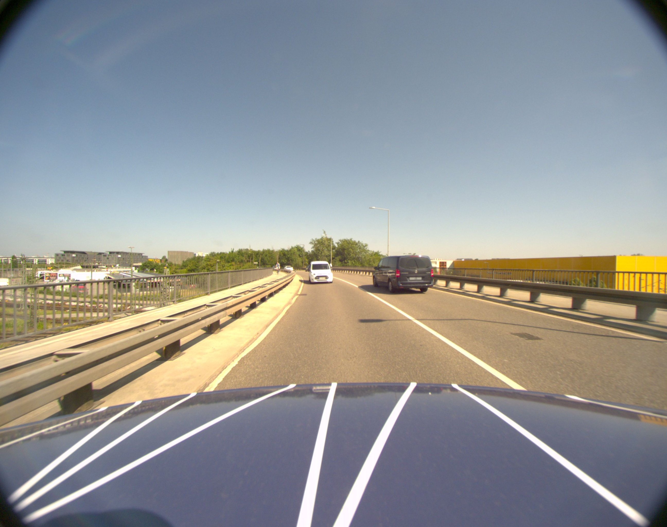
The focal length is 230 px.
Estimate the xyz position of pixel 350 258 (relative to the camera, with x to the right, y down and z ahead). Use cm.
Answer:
(378, -195, 5841)

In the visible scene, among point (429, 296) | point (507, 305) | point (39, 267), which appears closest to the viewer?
point (507, 305)

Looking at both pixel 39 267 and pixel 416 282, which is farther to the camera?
pixel 39 267

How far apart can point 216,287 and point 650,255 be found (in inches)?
4727

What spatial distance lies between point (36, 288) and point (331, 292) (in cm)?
4908

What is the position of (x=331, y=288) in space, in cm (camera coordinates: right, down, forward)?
(-21, 145, 1554)

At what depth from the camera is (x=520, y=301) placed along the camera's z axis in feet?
28.1

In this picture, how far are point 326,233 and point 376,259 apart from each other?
16.3 metres

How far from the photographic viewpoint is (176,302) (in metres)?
8.05

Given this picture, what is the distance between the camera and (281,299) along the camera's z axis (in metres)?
10.4

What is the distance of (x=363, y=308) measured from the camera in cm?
853

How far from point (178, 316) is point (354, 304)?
232 inches

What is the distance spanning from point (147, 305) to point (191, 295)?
2.15 meters

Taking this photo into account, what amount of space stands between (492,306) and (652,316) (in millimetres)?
3551

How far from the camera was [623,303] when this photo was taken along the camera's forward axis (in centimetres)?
520

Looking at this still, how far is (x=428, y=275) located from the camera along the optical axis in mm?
9269

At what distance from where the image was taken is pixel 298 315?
25.4 ft

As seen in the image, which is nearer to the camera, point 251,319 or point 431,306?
point 251,319

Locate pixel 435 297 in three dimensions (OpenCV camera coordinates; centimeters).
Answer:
(447, 137, 1040)

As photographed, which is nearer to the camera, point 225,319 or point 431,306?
point 225,319

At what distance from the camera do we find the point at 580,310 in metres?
6.30

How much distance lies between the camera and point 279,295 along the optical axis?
37.9ft

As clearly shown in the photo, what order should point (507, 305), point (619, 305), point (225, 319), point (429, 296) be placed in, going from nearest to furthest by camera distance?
1. point (225, 319)
2. point (619, 305)
3. point (507, 305)
4. point (429, 296)
